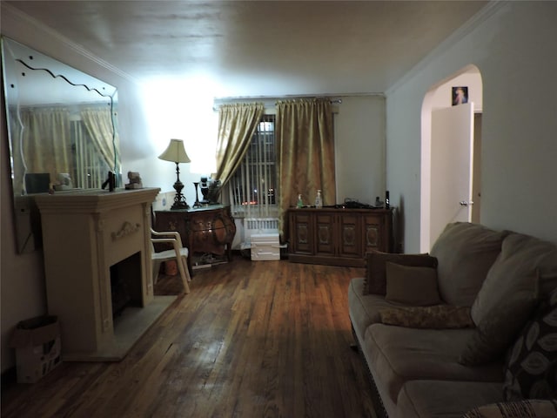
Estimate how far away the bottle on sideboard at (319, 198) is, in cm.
540.2
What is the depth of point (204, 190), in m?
5.434
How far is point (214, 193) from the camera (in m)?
5.480
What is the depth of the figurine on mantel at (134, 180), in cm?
358.3
